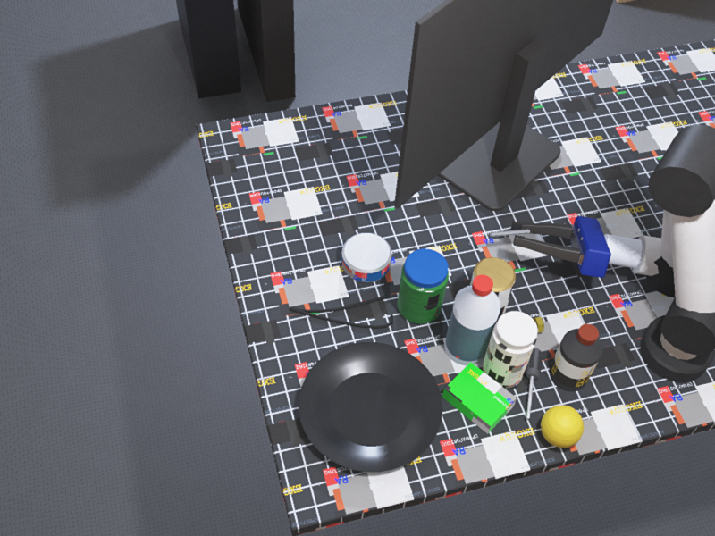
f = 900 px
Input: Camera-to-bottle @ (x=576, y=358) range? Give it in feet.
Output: around 4.4 feet
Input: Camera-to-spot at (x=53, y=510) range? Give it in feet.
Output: around 6.8 feet
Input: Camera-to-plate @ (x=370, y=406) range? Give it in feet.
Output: around 4.6 feet
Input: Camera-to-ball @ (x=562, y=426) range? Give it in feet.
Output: around 4.3 feet
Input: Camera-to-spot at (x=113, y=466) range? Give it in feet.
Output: around 7.0 feet
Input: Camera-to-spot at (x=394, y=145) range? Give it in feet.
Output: around 5.6 feet
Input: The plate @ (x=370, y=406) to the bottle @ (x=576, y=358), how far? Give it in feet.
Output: around 1.1 feet
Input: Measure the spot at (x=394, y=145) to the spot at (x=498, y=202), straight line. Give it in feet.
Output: around 0.8 feet
